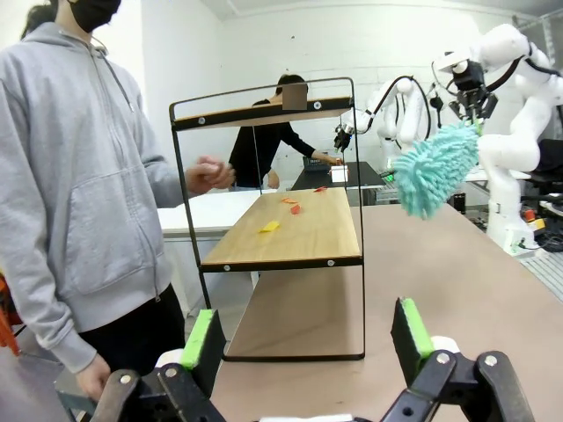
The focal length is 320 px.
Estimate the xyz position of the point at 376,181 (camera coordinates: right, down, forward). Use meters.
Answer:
(0.642, -0.235, 2.103)

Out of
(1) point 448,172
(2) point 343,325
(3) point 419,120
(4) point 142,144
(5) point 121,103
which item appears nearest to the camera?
(1) point 448,172

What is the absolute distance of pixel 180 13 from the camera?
2233mm

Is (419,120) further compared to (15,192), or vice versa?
(419,120)

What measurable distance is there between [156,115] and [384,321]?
1.94 metres

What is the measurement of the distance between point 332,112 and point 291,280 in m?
0.42

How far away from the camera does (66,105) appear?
41.6 cm

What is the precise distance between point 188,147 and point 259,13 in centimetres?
213.8

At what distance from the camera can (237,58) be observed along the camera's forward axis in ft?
11.30

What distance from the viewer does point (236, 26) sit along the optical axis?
333.6cm

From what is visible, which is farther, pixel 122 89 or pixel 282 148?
pixel 282 148

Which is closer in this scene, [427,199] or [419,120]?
[427,199]

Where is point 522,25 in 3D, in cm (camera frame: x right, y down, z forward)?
(322.5, -256.6, 280.2)

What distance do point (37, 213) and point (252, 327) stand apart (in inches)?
15.55

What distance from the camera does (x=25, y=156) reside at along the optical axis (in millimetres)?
367

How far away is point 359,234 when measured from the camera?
2.852 ft

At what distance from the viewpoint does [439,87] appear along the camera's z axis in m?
3.24

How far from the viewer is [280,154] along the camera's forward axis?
3681mm

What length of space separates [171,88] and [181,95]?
17.2 cm

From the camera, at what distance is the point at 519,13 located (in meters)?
2.77

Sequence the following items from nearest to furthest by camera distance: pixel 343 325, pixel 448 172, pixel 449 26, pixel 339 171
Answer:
1. pixel 448 172
2. pixel 343 325
3. pixel 339 171
4. pixel 449 26

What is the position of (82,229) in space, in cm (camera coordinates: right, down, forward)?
(-33.1, 2.3, 45.6)

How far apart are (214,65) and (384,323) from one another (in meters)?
3.34
